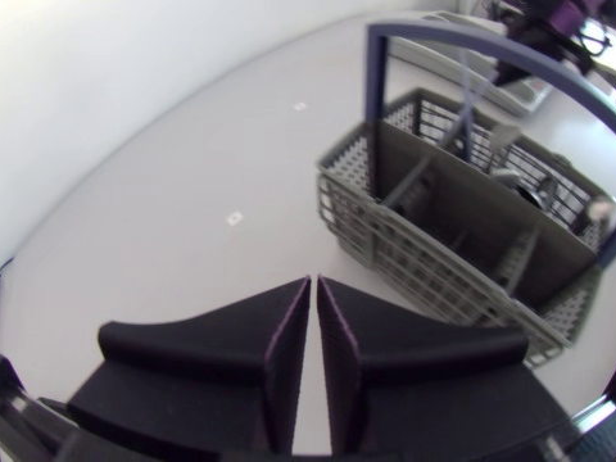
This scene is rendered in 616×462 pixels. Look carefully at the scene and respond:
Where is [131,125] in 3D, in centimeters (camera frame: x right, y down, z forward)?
(-38.5, -22.2, 51.7)

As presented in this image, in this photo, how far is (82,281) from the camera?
0.34 metres

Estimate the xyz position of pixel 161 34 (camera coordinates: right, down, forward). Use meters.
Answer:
(-0.306, -0.395, 0.438)

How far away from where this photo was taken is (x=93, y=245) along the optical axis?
0.38m

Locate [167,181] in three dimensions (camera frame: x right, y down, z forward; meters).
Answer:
(-0.223, -0.075, 0.418)

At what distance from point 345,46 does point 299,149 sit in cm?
37.3

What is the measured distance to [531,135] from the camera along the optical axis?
34.2cm

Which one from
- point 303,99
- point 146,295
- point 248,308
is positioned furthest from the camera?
point 303,99

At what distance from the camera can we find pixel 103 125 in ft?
1.54

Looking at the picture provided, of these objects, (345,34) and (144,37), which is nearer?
(144,37)

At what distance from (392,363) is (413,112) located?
281 millimetres

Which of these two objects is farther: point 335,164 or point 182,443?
point 335,164

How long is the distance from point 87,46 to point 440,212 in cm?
64.0

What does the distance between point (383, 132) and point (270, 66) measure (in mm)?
465

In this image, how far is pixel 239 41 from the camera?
570 mm

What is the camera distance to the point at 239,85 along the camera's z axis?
548 mm

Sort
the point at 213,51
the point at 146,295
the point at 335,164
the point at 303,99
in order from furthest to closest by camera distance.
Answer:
the point at 213,51
the point at 303,99
the point at 146,295
the point at 335,164

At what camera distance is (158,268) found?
0.33 m

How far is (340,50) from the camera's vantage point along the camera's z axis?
1.859 feet

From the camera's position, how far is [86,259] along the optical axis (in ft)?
1.19

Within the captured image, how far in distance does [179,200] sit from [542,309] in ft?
1.54

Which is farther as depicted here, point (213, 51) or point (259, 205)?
point (213, 51)

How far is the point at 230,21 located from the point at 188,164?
378 mm
